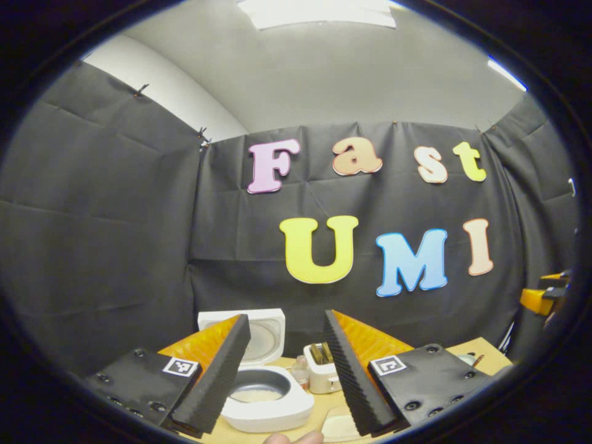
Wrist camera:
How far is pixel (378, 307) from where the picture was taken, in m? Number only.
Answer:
0.750
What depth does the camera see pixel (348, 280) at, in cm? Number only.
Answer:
80.7
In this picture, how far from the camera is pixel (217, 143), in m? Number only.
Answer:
1.208
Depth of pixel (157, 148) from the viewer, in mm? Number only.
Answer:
795
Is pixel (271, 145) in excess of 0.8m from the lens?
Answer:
Yep.
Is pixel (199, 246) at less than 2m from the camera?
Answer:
Yep.
